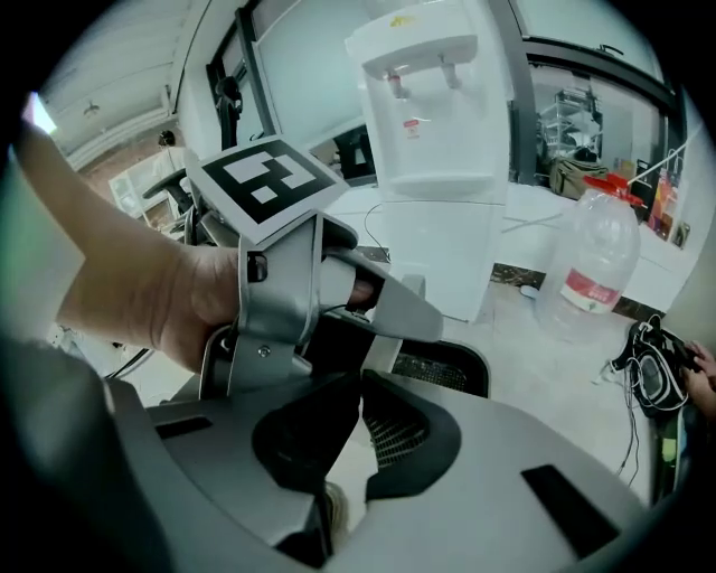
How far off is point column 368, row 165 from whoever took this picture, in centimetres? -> 102.1 cm
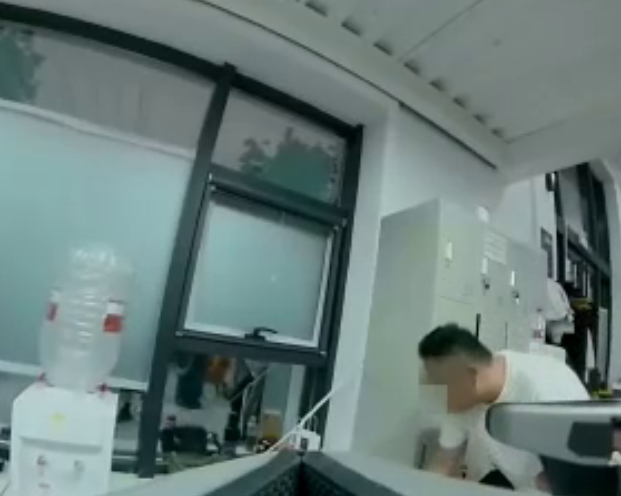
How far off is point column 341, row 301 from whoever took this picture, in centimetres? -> 194.9 cm
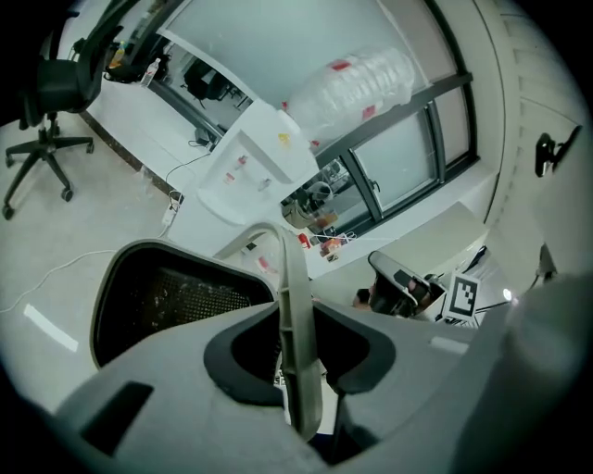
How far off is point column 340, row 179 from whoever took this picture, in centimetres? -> 124.1 cm
